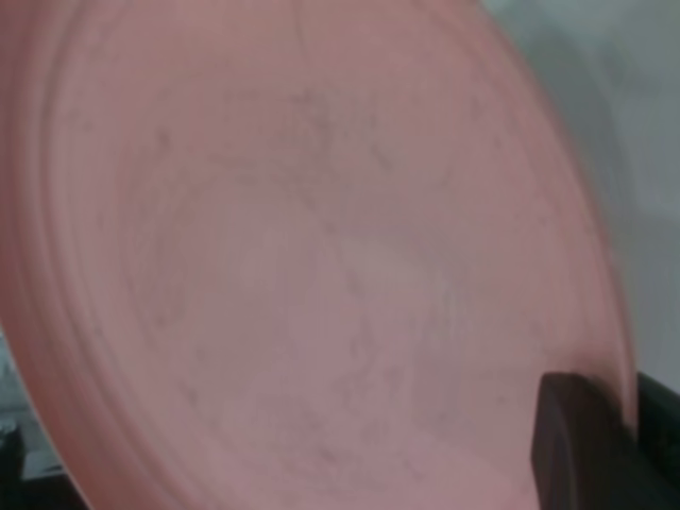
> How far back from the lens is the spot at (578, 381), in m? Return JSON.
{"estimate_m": 0.120}
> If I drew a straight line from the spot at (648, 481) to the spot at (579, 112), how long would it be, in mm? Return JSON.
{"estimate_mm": 144}
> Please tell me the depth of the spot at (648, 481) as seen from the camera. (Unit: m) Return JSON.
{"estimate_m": 0.090}
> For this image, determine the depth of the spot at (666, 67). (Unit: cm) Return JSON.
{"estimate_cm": 18.5}
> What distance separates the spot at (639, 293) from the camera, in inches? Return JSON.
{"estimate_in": 7.5}
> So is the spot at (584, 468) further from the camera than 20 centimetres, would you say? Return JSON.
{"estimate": false}
